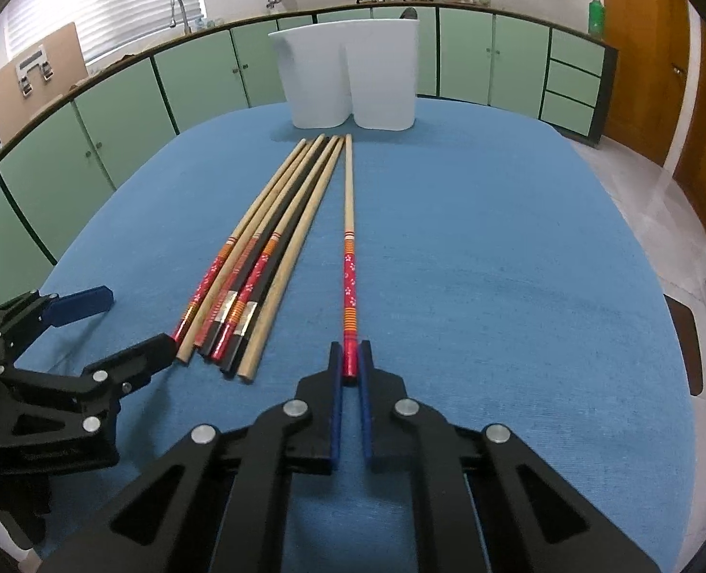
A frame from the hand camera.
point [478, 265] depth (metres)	0.16
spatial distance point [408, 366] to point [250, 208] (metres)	0.16
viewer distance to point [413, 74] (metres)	0.23
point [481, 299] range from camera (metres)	0.14
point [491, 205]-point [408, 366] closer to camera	point [408, 366]
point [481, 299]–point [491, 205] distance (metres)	0.09
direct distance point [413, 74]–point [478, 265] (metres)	0.21
